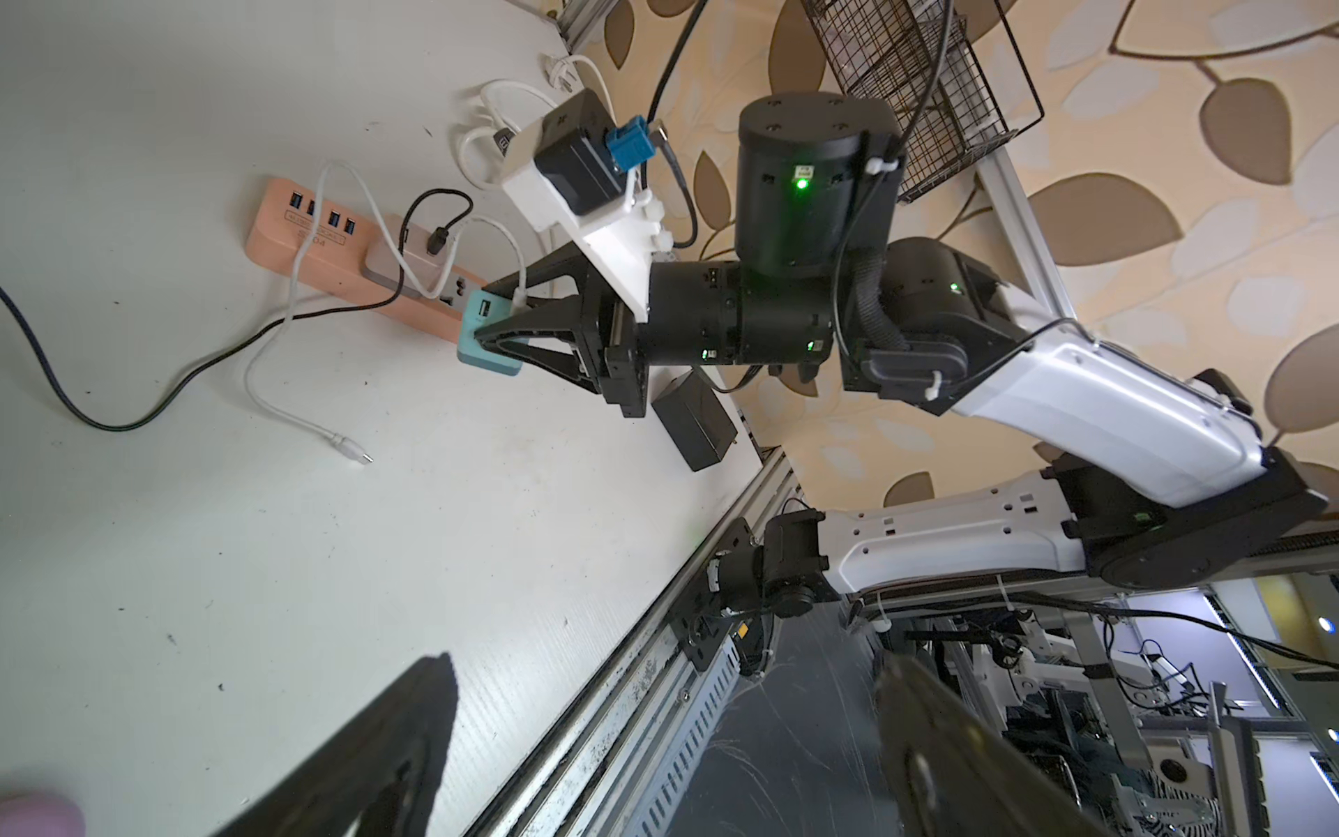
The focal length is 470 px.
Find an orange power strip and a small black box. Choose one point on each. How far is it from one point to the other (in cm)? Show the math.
Orange power strip: pixel (332, 268), depth ≈ 31.7 cm
Small black box: pixel (690, 411), depth ≈ 55.3 cm
Offset in the image plane ≈ 27.0 cm
Depth offset = 55.3 - 31.7 = 23.6 cm
Distance = √(offset in the image plane² + depth offset²) = √(27.0² + 23.6²) = 35.9 cm
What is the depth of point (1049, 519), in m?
0.349
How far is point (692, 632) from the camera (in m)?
0.478
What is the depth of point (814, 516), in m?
0.475
